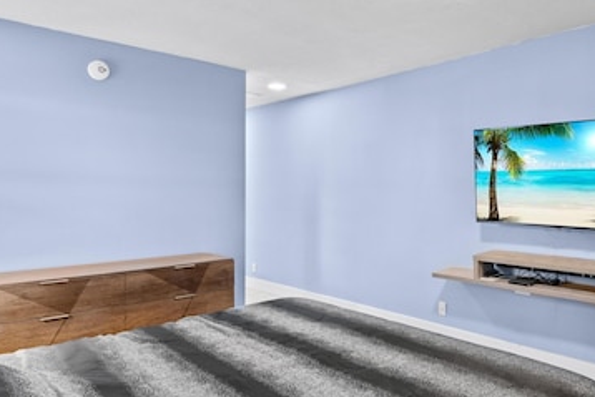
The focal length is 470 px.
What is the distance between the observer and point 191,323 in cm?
238

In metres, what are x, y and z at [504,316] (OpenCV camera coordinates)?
(1.71, 0.97, 3.67)

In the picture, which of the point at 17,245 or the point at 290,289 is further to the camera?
the point at 290,289

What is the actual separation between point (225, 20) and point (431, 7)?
138cm

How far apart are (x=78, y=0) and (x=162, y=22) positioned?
511 mm

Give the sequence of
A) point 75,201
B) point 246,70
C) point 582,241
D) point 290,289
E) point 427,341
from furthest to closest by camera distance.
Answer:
point 290,289 > point 246,70 > point 75,201 > point 582,241 > point 427,341

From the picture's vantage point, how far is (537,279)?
10.3 feet

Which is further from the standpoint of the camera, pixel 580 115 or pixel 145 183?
pixel 145 183

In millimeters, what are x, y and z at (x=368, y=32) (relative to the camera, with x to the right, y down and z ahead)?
(528, -1209, 3338)

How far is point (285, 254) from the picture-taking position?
591 centimetres

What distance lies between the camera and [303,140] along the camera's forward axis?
18.4ft

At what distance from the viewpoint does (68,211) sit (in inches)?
147

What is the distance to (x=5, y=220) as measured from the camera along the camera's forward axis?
11.4 ft

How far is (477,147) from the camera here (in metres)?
3.66

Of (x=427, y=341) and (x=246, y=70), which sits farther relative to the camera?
(x=246, y=70)

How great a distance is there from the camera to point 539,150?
128 inches

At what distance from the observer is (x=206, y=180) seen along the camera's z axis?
439cm

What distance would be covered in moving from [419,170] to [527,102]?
1.16m

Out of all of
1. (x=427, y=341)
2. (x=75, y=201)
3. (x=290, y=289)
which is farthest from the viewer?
(x=290, y=289)

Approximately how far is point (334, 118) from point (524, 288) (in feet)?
9.23

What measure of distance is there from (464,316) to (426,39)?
2.36 meters

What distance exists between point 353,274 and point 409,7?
9.78 feet

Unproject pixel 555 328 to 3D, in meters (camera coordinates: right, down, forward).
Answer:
(1.97, 0.98, 3.34)
